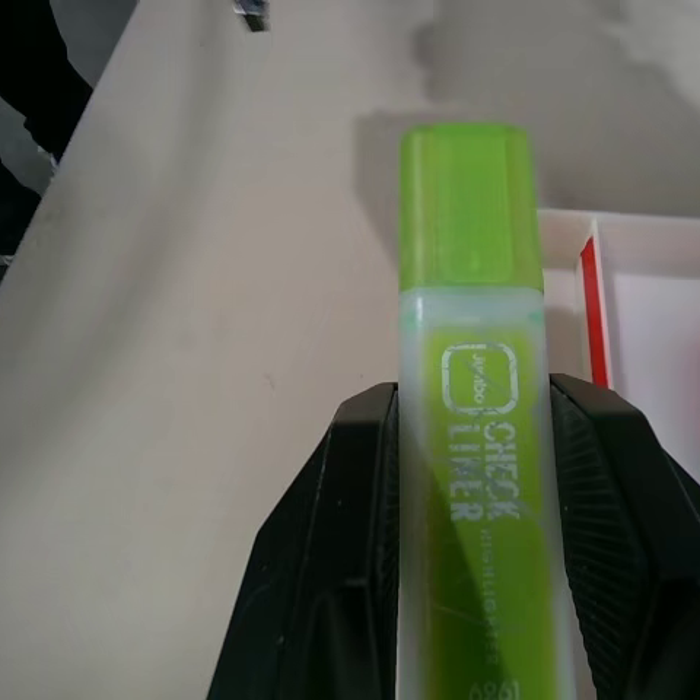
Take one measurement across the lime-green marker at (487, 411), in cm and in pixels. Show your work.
Real span: about 2.3 cm
Edge pixels: (400, 411), (550, 411)
Apparent span = 550 - 400 = 150 px
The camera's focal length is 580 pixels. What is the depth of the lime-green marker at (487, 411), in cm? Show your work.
Distance = focal length * real span / apparent span = 580 * 2.3 / 150 = 8.9 cm
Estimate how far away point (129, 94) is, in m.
0.18
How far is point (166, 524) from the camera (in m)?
0.13
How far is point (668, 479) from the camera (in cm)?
6.7
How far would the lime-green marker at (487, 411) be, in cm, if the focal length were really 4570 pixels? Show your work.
Distance = focal length * real span / apparent span = 4570 * 2.3 / 150 = 70.1 cm
